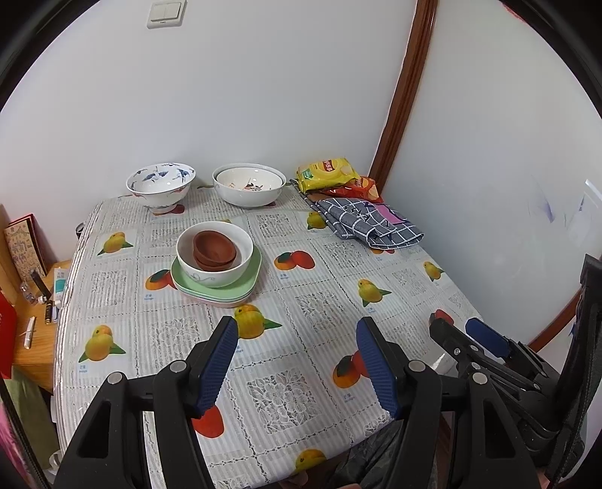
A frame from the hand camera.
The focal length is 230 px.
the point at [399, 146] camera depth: 75.2 cm
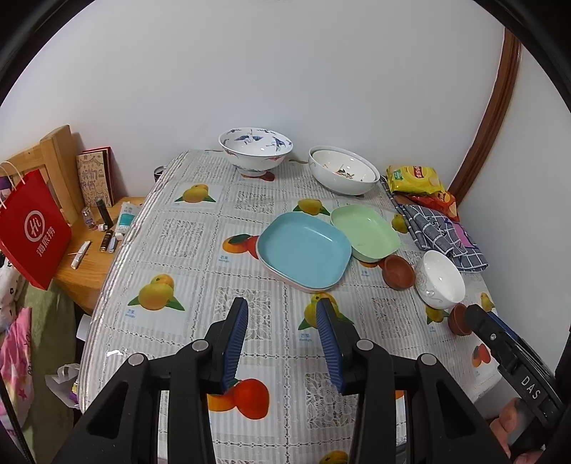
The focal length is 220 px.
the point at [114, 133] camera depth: 48.1 cm
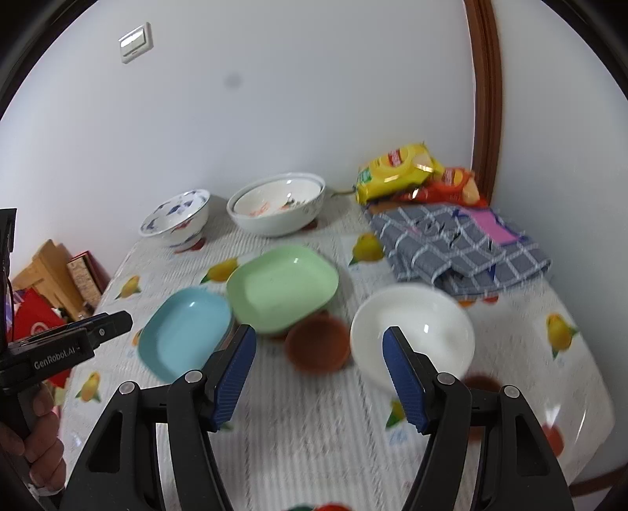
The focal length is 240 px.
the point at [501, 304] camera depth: 26.7 cm
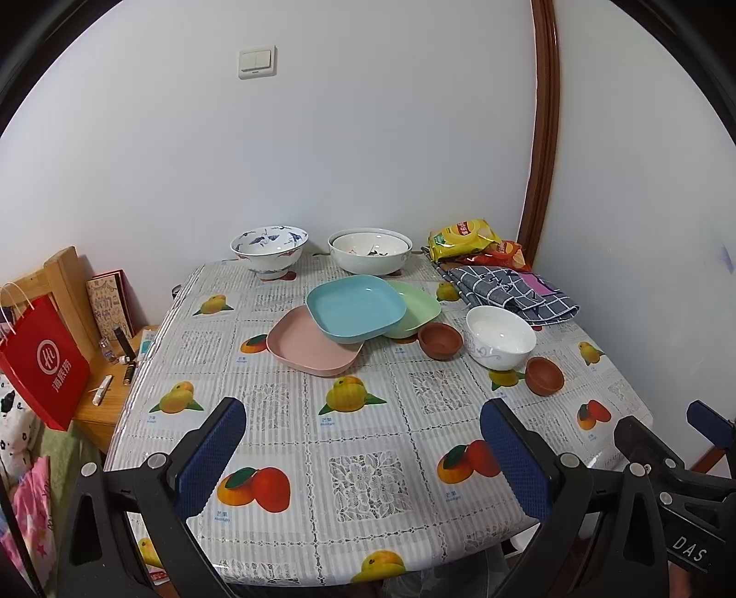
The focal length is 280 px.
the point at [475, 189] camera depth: 70.6 cm
